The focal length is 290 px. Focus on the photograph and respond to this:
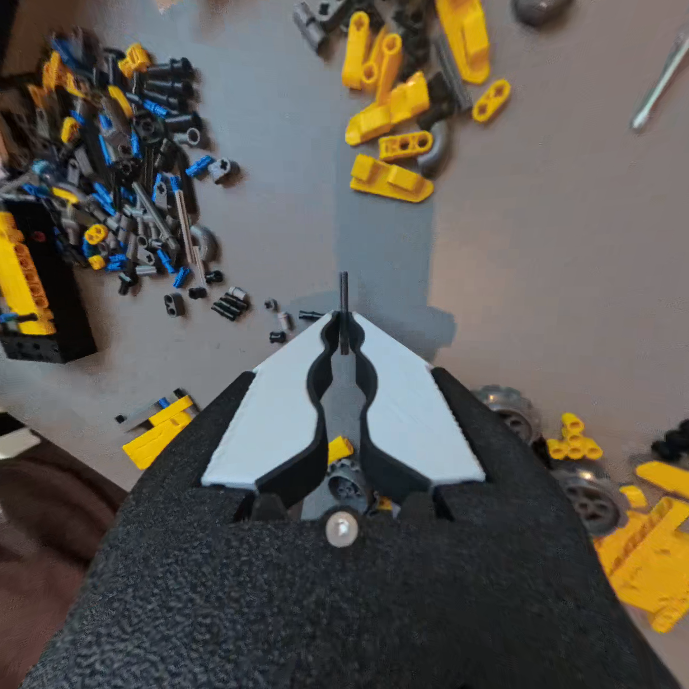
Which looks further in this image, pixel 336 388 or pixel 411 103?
pixel 336 388

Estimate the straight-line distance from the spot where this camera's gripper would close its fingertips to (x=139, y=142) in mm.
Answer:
149

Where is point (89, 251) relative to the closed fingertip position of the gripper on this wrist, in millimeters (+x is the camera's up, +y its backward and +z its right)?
(48, -39, -169)

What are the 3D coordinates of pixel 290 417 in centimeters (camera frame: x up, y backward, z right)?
(-2.0, -7.9, -1.5)

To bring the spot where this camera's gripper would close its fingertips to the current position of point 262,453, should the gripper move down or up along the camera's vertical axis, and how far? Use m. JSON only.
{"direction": "down", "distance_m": 0.040}

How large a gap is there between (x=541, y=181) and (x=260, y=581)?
170 mm

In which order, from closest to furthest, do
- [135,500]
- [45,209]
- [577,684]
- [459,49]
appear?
[577,684] < [135,500] < [459,49] < [45,209]

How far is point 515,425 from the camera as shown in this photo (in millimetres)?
155

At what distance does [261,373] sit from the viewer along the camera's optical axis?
95 mm

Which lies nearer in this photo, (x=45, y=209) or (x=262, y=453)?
(x=262, y=453)

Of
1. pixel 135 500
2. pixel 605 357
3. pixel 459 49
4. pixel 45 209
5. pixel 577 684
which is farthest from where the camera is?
pixel 45 209

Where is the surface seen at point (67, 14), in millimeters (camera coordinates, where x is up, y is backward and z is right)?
(174, -152, -146)

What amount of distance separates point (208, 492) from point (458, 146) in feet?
0.530

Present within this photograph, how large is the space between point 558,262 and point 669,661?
0.272 m

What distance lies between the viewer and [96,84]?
153mm

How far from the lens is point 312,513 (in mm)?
226

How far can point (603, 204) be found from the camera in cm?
12.5

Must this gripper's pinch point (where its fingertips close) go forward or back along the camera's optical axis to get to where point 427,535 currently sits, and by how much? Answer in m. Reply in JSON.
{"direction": "back", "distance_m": 0.102}

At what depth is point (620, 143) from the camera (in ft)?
0.386

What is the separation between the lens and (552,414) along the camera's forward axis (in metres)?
0.158

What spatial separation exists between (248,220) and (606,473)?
242 mm

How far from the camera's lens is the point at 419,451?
0.231ft

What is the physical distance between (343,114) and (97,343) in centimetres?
23.6

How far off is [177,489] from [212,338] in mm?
150

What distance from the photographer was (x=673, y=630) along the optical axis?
17.9 centimetres

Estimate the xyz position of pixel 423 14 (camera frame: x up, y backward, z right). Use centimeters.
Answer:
(13.2, -11.6, 3.1)

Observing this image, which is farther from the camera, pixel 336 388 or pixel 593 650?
pixel 336 388
